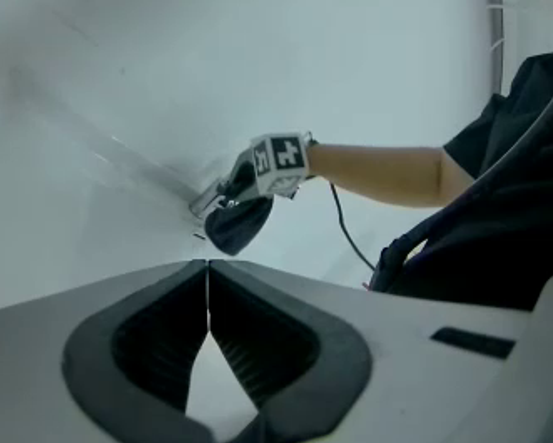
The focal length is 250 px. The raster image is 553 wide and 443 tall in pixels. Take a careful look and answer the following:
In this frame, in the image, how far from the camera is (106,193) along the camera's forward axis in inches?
16.18

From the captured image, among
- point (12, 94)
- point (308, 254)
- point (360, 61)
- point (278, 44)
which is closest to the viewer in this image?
point (12, 94)

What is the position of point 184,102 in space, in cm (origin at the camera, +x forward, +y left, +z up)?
(46.8, 19.0, 24.8)

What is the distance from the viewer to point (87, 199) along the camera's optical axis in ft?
1.23

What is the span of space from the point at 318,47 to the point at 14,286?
2.678 feet

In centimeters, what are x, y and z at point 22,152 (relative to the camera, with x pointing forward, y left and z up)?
(26.9, 40.5, 8.1)

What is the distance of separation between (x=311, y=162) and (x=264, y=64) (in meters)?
0.29

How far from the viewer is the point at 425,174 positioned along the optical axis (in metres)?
0.40

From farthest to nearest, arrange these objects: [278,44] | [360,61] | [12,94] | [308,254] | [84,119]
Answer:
[308,254], [360,61], [278,44], [84,119], [12,94]

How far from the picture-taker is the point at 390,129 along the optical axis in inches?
39.02

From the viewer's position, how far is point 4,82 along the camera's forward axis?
22.1 cm

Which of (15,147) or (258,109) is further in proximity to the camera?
(258,109)

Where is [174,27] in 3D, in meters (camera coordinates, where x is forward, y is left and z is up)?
(0.353, 0.180, 0.363)

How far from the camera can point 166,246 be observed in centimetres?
52.9

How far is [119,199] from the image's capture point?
436mm

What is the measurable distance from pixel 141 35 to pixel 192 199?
413 mm

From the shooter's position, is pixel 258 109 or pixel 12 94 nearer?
pixel 12 94

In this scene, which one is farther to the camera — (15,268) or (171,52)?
(171,52)

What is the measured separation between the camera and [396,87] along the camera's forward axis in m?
0.87

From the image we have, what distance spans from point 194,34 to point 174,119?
190mm

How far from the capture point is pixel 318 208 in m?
1.01

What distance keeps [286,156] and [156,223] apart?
1.022 feet

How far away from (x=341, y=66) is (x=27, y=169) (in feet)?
2.64
